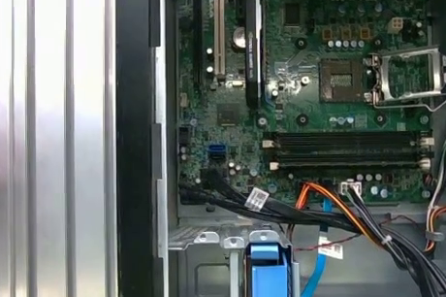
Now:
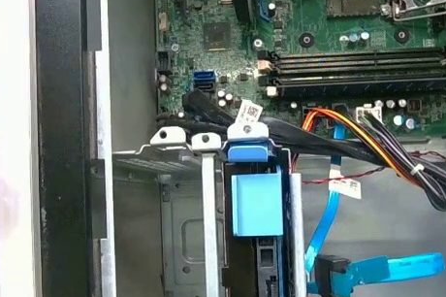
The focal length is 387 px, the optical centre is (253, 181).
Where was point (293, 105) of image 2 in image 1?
[290, 176]
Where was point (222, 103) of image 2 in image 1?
[232, 172]
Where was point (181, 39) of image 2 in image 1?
[198, 114]
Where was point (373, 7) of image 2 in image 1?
[358, 95]
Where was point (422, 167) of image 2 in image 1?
[390, 238]
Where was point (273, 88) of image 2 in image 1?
[275, 164]
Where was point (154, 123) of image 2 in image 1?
[177, 190]
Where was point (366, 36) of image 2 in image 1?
[351, 120]
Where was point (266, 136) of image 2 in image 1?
[277, 239]
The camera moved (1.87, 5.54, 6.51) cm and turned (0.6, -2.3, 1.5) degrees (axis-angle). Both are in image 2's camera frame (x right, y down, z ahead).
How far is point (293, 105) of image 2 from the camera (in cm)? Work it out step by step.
Same point in image 1: (290, 176)
Lens distortion: small
Without the rotation = (290, 176) rotated by (-0.6, 2.3, -1.5) degrees = (306, 179)
Disparity in y = 179 - 105 = 74 px
Pixels from centre = 179 - 181 = -2 px
Depth = (focal length * move down - pixels from centre * move ahead) / disparity = (387 * 5.54 - (-2) * 6.51) / 74 = (2143.98 - (-13.02)) / 74 = 2157 / 74 = 29.1 cm
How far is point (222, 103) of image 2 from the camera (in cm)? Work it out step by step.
Same point in image 1: (232, 172)
Lens distortion: small
Without the rotation = (232, 172) rotated by (-0.6, 2.3, -1.5) degrees = (247, 176)
Disparity in y = 176 - 103 = 73 px
Pixels from centre = 176 - 181 = -5 px
Depth = (focal length * move down - pixels from centre * move ahead) / disparity = (387 * 5.54 - (-5) * 6.51) / 73 = (2143.98 - (-32.55)) / 73 = 2176.53 / 73 = 29.8 cm
